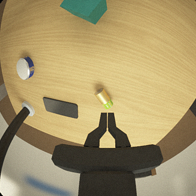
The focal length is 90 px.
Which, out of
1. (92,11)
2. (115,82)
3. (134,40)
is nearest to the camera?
(92,11)

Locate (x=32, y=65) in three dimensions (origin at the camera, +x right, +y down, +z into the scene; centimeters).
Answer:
(-23.7, -11.2, 24.7)

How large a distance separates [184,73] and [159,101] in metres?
0.143

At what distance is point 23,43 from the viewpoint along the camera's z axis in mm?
212

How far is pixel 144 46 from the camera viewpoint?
187 mm

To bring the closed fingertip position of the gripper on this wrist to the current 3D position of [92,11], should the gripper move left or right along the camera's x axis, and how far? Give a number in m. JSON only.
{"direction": "left", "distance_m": 0.032}

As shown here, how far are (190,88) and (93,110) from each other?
1.336 ft

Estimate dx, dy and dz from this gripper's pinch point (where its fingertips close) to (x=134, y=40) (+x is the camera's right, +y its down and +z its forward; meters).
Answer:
(0.073, -0.179, 0.039)

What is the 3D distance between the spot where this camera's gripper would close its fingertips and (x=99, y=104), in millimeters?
169

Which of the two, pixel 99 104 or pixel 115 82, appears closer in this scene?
pixel 115 82

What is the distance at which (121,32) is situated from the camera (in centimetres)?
17.8

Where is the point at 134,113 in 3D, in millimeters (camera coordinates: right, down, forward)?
(136, 59, 318)

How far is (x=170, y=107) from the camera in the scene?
280mm

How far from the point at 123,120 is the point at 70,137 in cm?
33.7

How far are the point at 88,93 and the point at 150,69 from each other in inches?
8.25

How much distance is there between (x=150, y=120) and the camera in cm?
32.9

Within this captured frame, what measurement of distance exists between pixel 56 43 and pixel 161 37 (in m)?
0.300

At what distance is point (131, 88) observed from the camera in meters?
0.263

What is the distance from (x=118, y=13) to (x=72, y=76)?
0.226m

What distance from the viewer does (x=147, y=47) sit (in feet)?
0.613

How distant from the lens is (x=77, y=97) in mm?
309

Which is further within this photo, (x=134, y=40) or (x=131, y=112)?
(x=131, y=112)

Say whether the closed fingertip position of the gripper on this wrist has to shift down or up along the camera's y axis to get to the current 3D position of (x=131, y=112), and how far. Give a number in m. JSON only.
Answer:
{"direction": "down", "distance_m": 0.025}

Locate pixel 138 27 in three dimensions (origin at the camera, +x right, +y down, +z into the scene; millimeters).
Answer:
(97, -183, 162)

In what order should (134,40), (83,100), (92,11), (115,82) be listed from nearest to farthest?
1. (92,11)
2. (134,40)
3. (115,82)
4. (83,100)

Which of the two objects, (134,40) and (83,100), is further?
(83,100)

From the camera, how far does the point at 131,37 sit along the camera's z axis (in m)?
0.182
